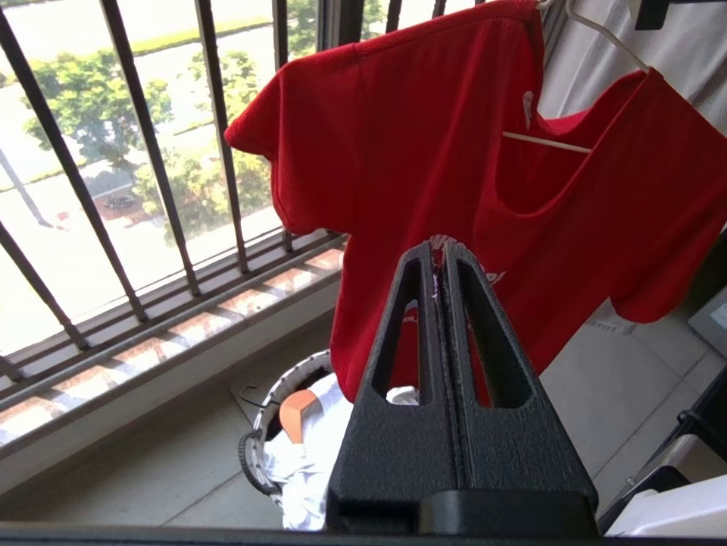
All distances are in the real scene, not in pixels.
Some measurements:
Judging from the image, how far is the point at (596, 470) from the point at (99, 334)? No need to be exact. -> 1.4 metres
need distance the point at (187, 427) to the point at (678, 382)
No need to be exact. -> 1.5 metres
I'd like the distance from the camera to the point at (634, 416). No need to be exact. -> 1.5 metres
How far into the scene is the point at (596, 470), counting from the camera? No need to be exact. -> 1.4 metres
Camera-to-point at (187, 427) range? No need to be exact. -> 1.3 metres
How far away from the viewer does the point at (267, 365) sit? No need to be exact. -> 1.5 metres
